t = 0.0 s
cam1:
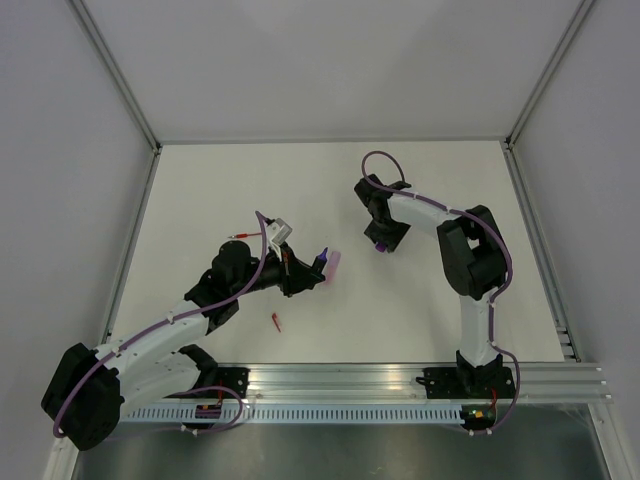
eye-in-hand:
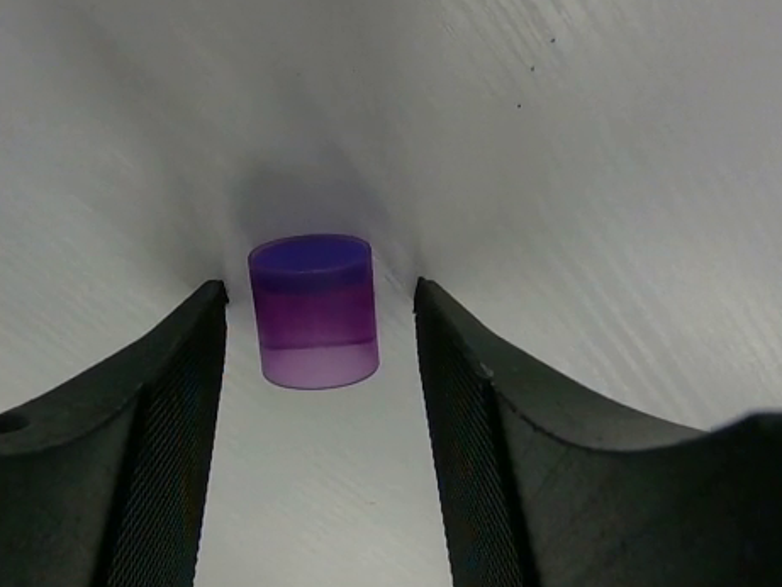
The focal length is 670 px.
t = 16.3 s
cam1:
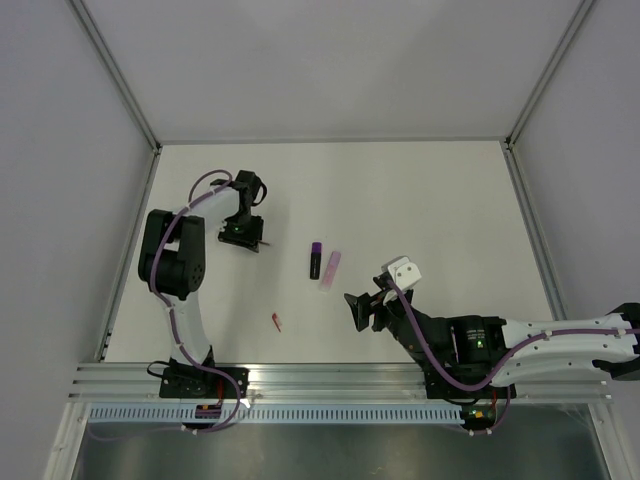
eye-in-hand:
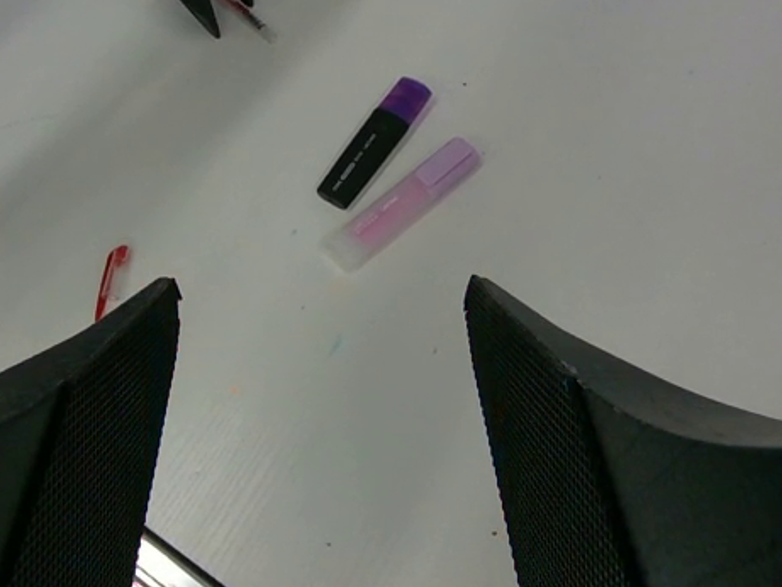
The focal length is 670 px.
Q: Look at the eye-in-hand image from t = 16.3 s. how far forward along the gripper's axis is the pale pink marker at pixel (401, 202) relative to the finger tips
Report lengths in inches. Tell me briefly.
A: Close to 7.4 inches.
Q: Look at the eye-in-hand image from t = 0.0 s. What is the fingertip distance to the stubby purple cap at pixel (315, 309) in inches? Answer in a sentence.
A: I'd put it at 0.5 inches.
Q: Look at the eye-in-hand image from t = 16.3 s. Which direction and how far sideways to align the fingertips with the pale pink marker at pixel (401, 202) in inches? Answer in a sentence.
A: I'd say 1.9 inches right.
